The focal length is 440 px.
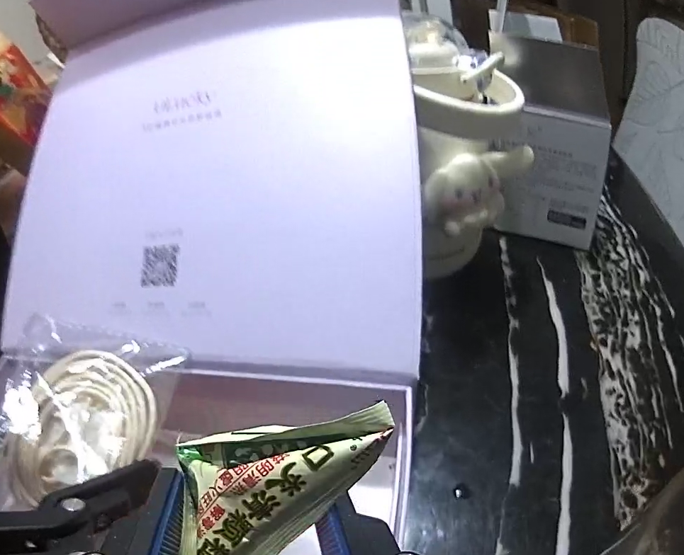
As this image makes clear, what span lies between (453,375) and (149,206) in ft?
0.58

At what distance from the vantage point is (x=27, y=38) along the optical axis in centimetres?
45.7

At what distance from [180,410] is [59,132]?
0.606 ft

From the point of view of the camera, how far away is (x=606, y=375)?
0.725 ft

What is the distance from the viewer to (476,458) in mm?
191

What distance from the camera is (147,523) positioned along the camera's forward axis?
0.07 metres

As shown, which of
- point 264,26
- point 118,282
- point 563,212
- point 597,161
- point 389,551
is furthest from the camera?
point 563,212

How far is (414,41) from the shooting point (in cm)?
20.2

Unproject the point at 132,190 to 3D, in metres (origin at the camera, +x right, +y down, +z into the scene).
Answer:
(-0.099, -0.046, 0.194)

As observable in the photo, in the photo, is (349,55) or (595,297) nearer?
(349,55)

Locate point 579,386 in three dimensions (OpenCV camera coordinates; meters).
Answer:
(0.138, 0.053, 0.217)

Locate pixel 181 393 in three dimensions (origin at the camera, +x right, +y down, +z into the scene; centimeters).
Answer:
(-7.1, 5.1, 17.9)

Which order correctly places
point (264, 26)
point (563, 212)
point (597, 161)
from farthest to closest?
point (563, 212)
point (597, 161)
point (264, 26)

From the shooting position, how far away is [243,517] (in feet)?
0.28

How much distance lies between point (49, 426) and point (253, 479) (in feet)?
0.37

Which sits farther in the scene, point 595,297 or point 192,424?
point 595,297

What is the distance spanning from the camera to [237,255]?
0.18 metres

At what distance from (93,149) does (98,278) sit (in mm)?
79

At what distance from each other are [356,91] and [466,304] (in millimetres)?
149

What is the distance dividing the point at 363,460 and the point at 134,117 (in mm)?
207

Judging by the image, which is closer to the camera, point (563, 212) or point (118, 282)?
point (118, 282)

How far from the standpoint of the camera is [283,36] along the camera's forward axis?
0.20 m

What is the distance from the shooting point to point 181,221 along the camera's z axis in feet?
0.60
